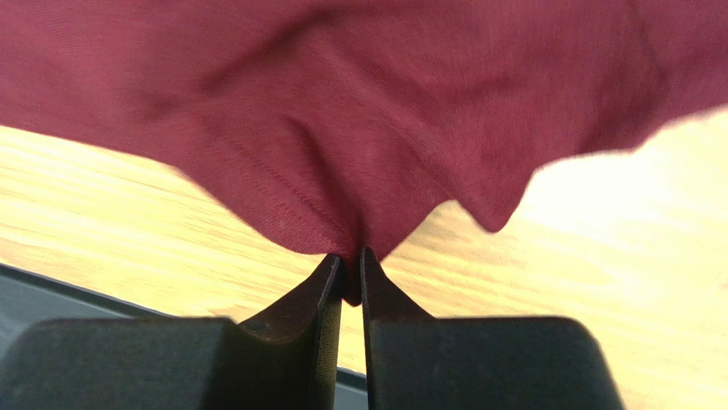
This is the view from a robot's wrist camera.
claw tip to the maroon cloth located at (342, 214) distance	23 mm
